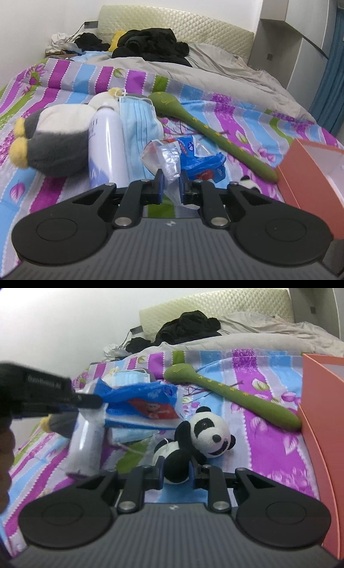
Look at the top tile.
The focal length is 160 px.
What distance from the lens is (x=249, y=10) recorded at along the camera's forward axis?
142.7 centimetres

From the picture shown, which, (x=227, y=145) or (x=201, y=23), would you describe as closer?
(x=227, y=145)

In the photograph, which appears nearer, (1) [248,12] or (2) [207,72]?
(2) [207,72]

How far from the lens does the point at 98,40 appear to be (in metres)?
1.395

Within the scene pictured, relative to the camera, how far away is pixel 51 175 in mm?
215

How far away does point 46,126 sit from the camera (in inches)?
8.59

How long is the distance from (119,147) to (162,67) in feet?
1.904

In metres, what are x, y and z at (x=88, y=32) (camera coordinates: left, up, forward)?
(1.019, 1.308, 1.477)

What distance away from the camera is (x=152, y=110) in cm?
36.6

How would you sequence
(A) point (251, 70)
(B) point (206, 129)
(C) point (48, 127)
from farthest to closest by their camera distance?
1. (A) point (251, 70)
2. (B) point (206, 129)
3. (C) point (48, 127)

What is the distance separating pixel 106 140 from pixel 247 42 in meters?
2.153

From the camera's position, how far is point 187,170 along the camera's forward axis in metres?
0.145

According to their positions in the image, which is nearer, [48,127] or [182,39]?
[48,127]

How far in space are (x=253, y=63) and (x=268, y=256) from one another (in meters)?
2.342

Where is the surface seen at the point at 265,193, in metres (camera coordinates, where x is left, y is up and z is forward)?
(-0.220, -0.127, 0.323)

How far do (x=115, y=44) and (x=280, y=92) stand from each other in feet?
5.033

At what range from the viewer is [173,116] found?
490 mm

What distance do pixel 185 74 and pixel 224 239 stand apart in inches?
25.77

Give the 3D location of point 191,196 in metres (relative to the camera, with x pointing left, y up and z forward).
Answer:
(-0.012, -0.035, 0.095)

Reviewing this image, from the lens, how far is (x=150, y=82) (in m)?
0.556

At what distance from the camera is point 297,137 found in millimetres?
569

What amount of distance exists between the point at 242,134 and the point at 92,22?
80.78 inches

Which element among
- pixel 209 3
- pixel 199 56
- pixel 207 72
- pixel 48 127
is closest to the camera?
pixel 48 127
